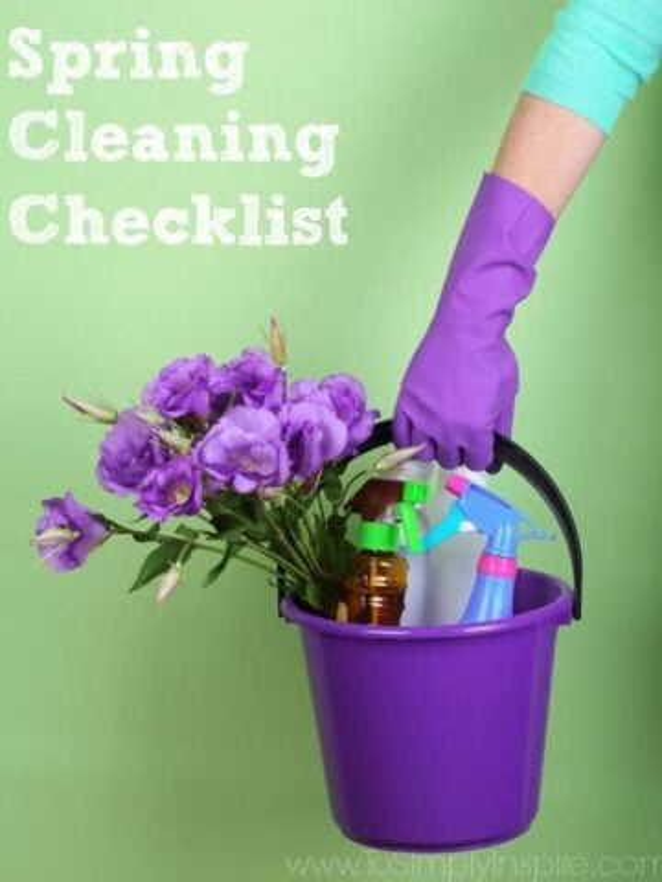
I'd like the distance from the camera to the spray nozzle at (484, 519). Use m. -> Around 1.95 m.
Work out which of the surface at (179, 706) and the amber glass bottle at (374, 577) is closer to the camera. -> The closer one is the amber glass bottle at (374, 577).
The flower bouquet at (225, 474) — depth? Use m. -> Estimated at 1.84 m.
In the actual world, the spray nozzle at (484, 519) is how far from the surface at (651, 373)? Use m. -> Looks like 0.43 m.
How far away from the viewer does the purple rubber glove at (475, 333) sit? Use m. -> Roughly 2.01 m from the viewpoint.
